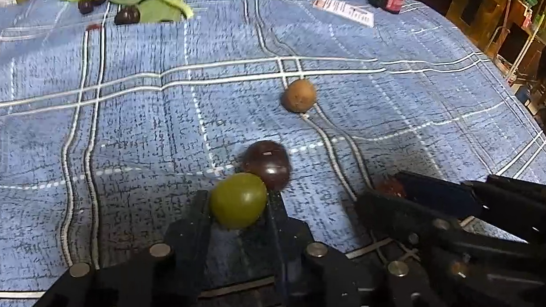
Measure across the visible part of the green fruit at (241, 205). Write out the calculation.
Real span ≈ 2.2 cm
Endpoints: (226, 179), (252, 223)
Span in the image = √((252 − 226)² + (223 − 179)²) = 51 px
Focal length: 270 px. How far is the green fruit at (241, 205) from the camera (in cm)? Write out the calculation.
Depth = focal length × real span ÷ span in the image = 270 × 2.2 ÷ 51 = 11.6 cm
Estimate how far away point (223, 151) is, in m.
0.151
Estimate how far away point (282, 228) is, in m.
0.091
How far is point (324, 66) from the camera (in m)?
0.216
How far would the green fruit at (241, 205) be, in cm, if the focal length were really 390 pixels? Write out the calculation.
Depth = focal length × real span ÷ span in the image = 390 × 2.2 ÷ 51 = 16.8 cm
